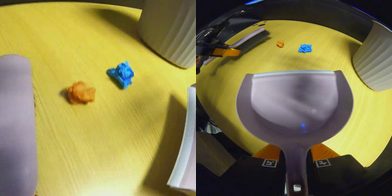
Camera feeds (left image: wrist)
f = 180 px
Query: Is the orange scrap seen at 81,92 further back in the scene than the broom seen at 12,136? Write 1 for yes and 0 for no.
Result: 1
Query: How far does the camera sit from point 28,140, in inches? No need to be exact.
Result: Depth: 4 inches.
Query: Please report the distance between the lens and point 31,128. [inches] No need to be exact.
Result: Its depth is about 4 inches.
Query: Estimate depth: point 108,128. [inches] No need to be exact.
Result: I'd say 9 inches.
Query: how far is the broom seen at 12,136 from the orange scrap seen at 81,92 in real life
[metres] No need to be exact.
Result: It comes to 0.14 metres.
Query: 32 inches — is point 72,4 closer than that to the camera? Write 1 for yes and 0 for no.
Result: 1
